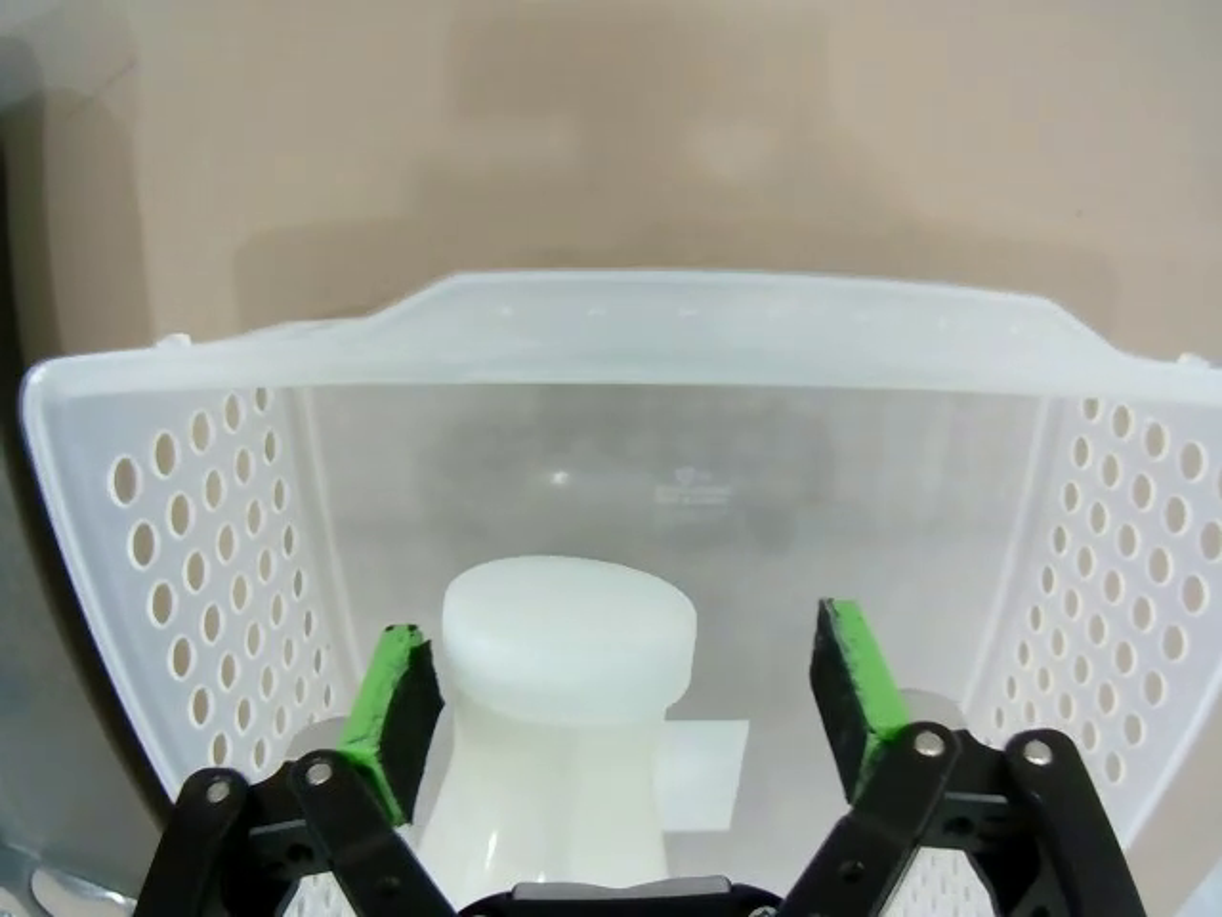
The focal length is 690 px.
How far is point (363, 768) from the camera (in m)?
0.10
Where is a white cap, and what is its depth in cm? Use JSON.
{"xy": [566, 640], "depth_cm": 13.7}
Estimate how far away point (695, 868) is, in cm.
21.7
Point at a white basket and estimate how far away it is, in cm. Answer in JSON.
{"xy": [940, 457], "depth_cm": 15.9}
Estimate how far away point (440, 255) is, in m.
0.14
